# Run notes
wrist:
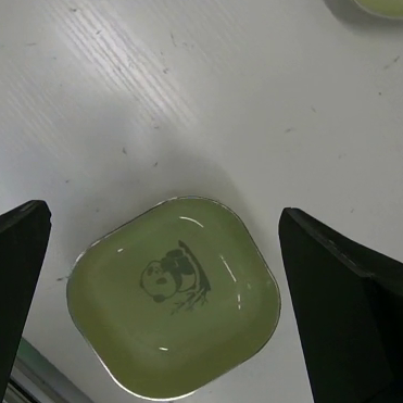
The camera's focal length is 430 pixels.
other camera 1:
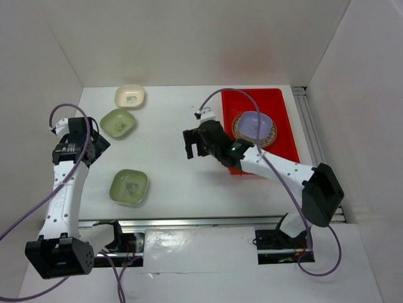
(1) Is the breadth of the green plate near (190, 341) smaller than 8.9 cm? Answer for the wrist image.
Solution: no
